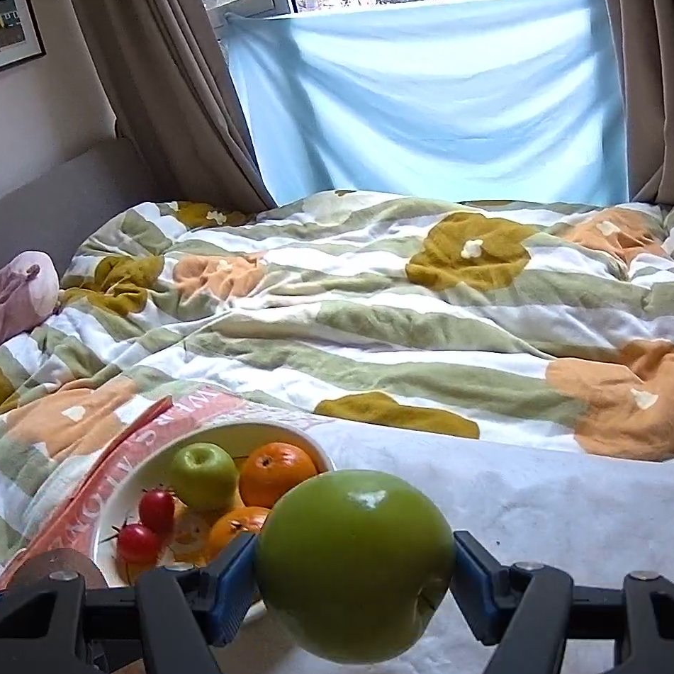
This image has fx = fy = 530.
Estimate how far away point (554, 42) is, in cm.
105.4
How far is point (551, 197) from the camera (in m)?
1.345
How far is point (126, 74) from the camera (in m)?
1.332
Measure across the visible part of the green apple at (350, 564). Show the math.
True size ≈ 4.8 cm
Edges: (304, 648), (400, 477)
Size in pixels = √((400 − 304)² + (648 − 477)²) = 196 px
